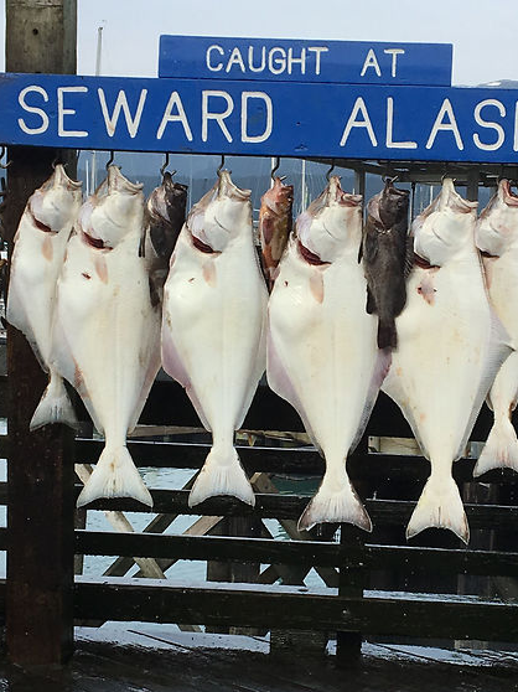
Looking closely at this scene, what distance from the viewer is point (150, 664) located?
15.7ft

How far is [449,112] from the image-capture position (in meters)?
4.19

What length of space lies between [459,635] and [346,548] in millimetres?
536

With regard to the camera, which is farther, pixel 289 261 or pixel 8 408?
pixel 8 408

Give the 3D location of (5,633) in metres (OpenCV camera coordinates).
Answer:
(-0.95, 1.08, 4.86)

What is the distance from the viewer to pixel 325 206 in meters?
3.62

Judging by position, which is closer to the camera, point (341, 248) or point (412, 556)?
point (341, 248)

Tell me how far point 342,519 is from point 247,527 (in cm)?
997

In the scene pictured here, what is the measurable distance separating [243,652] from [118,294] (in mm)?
1815

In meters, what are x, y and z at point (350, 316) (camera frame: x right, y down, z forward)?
(0.26, -0.08, 3.62)

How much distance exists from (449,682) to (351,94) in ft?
7.08

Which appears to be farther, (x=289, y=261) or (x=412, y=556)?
(x=412, y=556)

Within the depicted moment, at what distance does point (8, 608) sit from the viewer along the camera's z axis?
478 centimetres

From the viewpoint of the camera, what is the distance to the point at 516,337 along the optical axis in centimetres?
375

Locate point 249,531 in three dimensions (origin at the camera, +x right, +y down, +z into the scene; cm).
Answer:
(-10, 201, 1385)

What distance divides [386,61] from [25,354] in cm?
160

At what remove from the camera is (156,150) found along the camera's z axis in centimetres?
421

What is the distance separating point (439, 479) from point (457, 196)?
2.69ft

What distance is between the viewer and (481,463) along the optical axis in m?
3.70

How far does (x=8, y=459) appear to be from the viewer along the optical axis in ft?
15.5

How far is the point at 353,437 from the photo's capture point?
144 inches
